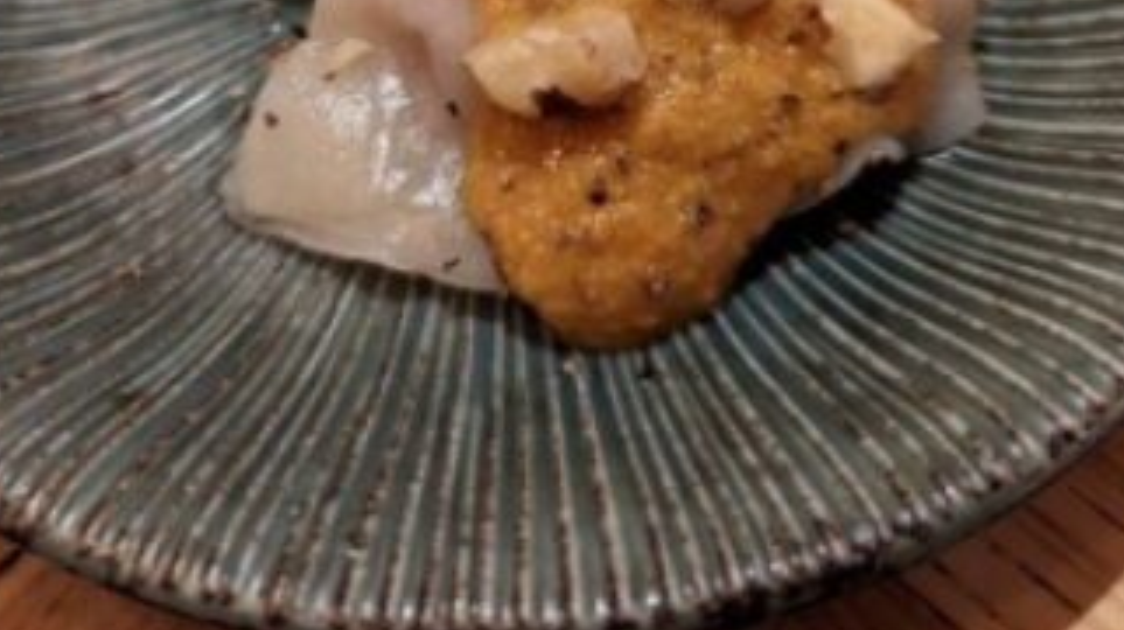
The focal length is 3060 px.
* **depth reading for the teal glazed plate seen at (418, 411):** 26.4 cm
* **the walnut piece seen at (562, 64) distance from viewpoint:** 26.9 cm
* **true length of the walnut piece seen at (562, 64):** 1.5 cm
